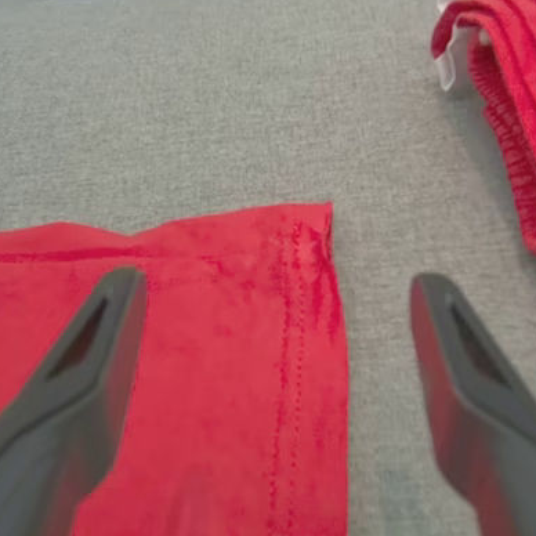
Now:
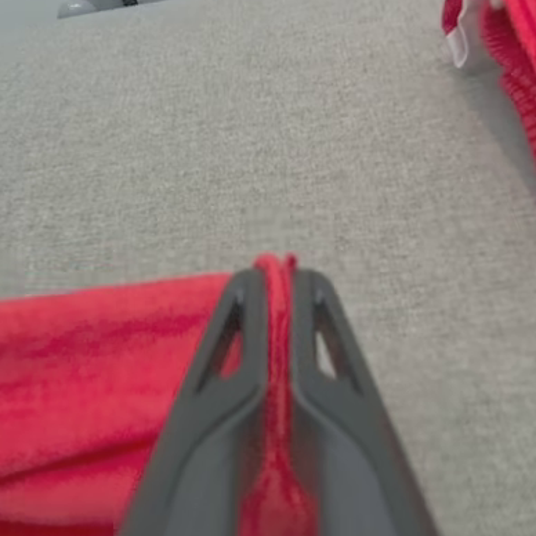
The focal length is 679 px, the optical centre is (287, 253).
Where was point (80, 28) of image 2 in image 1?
[68, 14]
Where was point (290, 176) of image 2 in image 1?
[279, 196]
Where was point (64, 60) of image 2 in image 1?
[53, 51]
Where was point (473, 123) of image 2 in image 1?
[456, 149]
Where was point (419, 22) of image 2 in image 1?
[408, 36]
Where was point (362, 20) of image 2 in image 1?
[352, 27]
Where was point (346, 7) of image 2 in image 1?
[336, 12]
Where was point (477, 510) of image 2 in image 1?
out of view
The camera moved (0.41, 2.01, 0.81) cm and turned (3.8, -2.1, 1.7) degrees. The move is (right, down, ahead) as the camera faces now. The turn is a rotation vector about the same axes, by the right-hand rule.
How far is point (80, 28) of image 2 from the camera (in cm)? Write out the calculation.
Same point in image 1: (68, 14)
Lens distortion: small
Without the rotation = (68, 14) rotated by (-3.8, 2.1, -1.7) degrees = (93, 72)
Parallax in y = 72 - 28 = 44 px
Pixels from centre = 72 - 253 = -181 px
Depth = (focal length · move down - pixels from centre · move ahead) / parallax = (679 · 2.01 - (-181) · 0.81) / 44 = (1364.79 - (-146.61)) / 44 = 1511.4 / 44 = 34.4 cm
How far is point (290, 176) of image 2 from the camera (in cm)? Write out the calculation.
Same point in image 1: (279, 196)
Lens distortion: small
Without the rotation = (279, 196) rotated by (-3.8, 2.1, -1.7) degrees = (303, 241)
Parallax in y = 241 - 176 = 65 px
Pixels from centre = 241 - 253 = -12 px
Depth = (focal length · move down - pixels from centre · move ahead) / parallax = (679 · 2.01 - (-12) · 0.81) / 65 = (1364.79 - (-9.72)) / 65 = 1374.51 / 65 = 21.1 cm
